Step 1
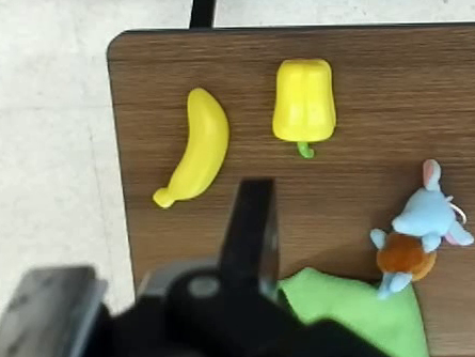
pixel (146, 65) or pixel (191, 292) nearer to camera pixel (191, 292)
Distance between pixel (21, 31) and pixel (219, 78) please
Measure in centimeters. about 84.0 centimetres
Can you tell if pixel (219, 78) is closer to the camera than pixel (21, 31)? yes
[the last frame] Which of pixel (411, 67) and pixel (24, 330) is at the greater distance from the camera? pixel (411, 67)
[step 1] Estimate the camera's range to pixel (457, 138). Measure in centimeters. about 57.6 centimetres
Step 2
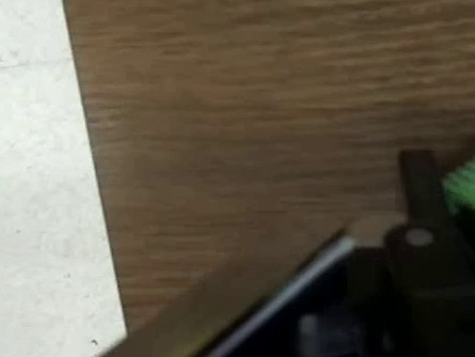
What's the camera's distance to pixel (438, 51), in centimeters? about 17.1 centimetres
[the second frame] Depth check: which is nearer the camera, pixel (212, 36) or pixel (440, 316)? pixel (440, 316)
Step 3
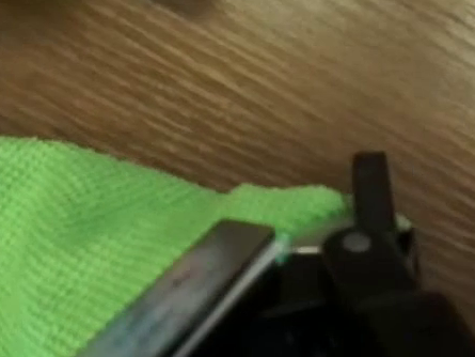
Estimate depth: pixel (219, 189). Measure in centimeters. about 18.9 centimetres
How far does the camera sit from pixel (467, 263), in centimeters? about 18.1 centimetres
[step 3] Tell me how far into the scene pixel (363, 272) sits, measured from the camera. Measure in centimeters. about 12.0 centimetres
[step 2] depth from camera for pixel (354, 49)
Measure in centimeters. about 17.8 centimetres
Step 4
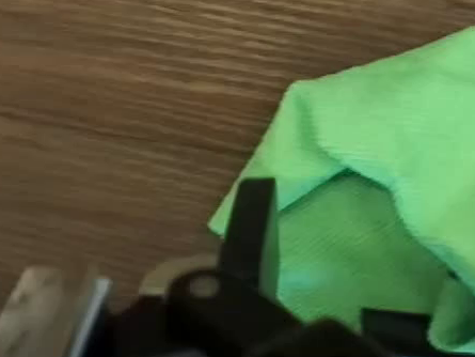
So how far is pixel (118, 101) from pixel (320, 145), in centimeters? about 8.3 centimetres
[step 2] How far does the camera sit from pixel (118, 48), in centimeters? about 19.9 centimetres
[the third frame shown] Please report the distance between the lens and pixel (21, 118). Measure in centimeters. about 19.6 centimetres
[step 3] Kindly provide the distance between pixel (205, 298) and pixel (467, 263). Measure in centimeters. about 9.5 centimetres
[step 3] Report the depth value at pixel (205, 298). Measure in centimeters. about 10.5 centimetres
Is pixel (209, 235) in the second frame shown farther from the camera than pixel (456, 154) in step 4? no
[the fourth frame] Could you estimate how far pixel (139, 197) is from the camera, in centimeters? about 31.9 centimetres
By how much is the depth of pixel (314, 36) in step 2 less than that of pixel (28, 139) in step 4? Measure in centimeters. 13.9 centimetres
